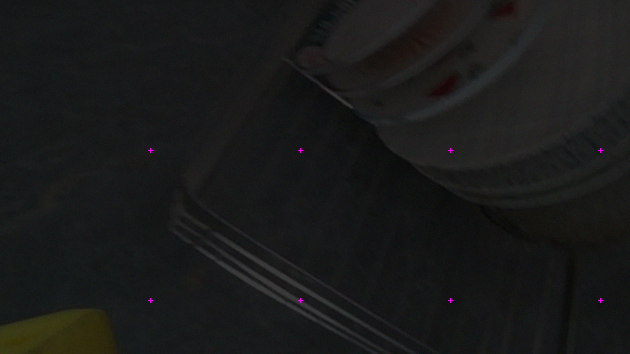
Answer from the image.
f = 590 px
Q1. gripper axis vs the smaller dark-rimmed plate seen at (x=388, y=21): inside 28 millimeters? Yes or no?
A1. No.

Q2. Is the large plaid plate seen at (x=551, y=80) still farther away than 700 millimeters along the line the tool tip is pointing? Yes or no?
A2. No.

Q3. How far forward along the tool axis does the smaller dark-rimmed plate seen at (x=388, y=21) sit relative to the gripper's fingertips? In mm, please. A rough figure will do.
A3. 411 millimeters.

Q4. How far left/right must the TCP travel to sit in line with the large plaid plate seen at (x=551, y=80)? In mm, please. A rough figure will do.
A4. Right: 125 millimeters.

